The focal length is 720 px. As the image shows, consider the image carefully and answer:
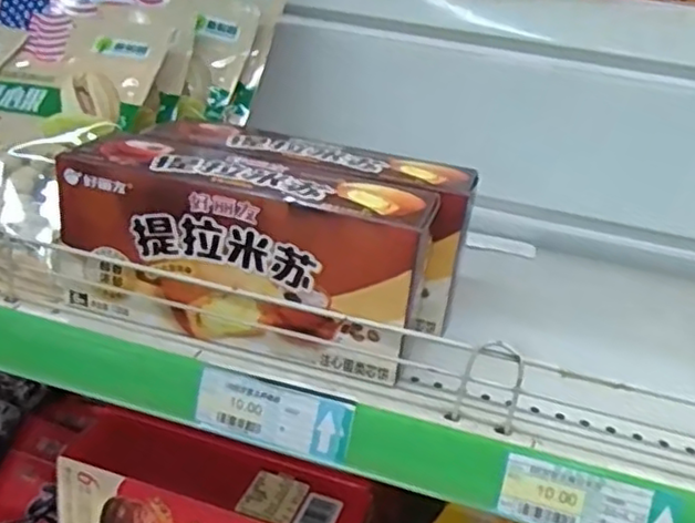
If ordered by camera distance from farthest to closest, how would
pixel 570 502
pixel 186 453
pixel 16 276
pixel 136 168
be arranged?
pixel 186 453, pixel 16 276, pixel 136 168, pixel 570 502

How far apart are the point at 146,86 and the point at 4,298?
0.663ft

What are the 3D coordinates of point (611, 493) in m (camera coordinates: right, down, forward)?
(0.143, 0.126, 0.389)

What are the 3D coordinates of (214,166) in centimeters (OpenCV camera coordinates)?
(-8.3, -5.9, 44.8)

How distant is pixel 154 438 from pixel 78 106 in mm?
271

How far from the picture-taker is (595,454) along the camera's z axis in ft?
1.328

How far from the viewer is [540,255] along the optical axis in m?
0.671

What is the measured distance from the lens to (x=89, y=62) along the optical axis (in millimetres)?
587

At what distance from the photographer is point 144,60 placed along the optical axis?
0.587 m

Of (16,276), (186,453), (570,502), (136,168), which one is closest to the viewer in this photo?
(570,502)

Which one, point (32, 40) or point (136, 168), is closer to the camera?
point (136, 168)

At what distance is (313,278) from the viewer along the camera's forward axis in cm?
42.8

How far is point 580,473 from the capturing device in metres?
0.394

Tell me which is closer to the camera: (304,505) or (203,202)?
(203,202)

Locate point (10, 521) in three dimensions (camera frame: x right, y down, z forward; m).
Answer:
(-0.335, 0.258, 0.712)

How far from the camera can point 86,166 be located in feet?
1.457

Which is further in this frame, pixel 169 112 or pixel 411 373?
pixel 169 112

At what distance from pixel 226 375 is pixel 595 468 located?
22.0 cm

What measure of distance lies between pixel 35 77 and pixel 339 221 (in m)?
0.325

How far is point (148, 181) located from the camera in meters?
0.441

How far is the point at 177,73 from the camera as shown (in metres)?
0.604

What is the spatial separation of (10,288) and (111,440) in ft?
0.507

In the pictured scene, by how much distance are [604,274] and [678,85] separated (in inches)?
7.64
